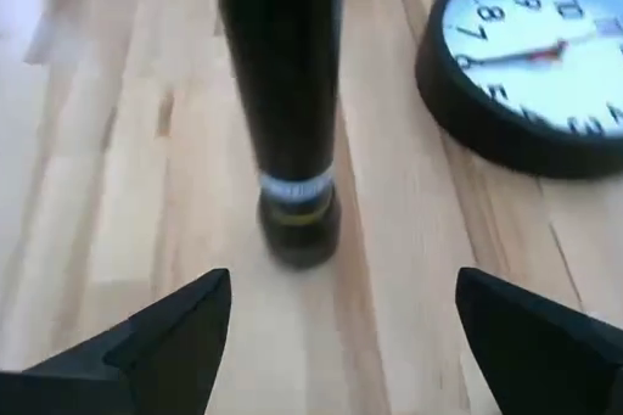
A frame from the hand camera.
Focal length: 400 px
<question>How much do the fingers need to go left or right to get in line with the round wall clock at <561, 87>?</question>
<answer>Approximately 17.8 cm right.</answer>
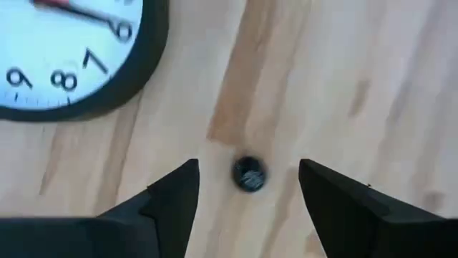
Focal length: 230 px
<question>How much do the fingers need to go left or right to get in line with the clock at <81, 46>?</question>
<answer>Approximately 14.3 cm left.</answer>
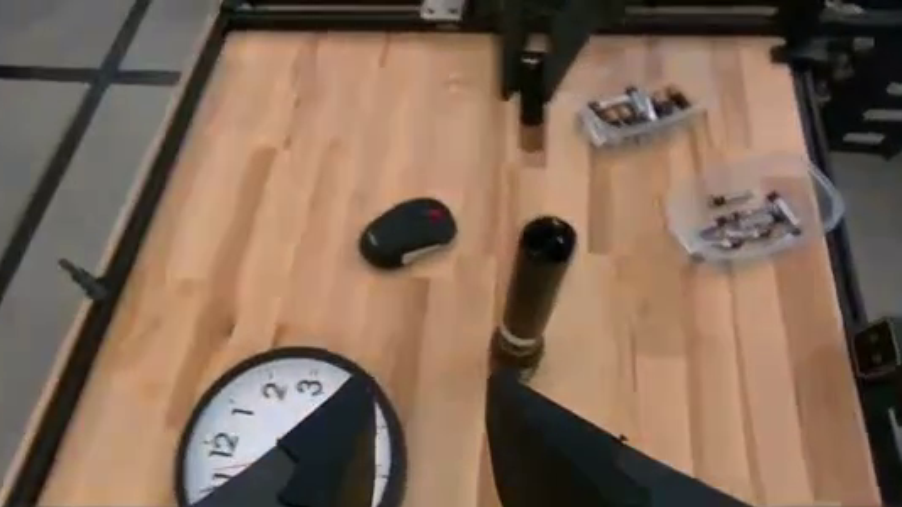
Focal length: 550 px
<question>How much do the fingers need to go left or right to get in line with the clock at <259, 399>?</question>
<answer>Approximately 13.2 cm left.</answer>
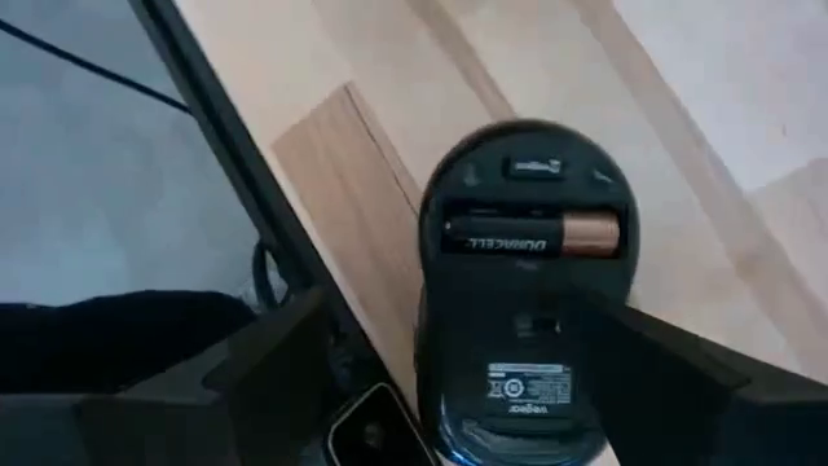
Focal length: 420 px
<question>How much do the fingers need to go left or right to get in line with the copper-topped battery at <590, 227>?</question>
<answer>Approximately 3.4 cm right.</answer>
